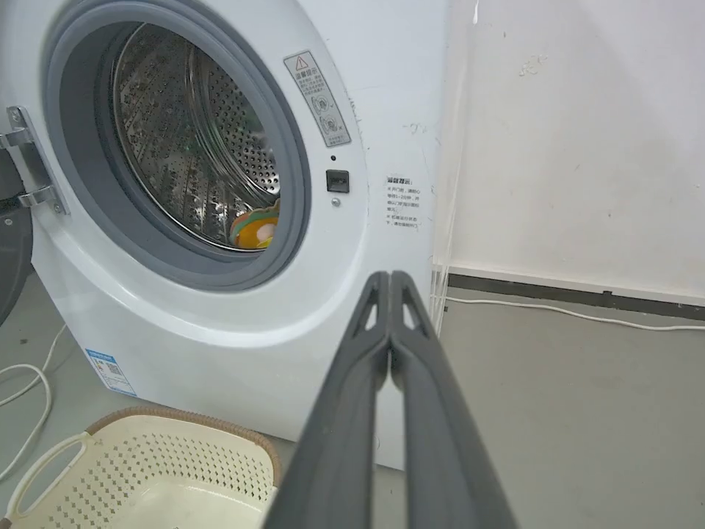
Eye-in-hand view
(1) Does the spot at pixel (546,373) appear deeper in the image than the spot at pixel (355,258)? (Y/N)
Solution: Y.
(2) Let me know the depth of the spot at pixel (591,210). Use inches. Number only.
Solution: 29.7
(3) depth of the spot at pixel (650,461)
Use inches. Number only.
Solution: 21.6
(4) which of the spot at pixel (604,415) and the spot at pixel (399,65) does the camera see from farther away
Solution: spot at pixel (604,415)
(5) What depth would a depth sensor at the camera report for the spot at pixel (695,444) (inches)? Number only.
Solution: 21.9
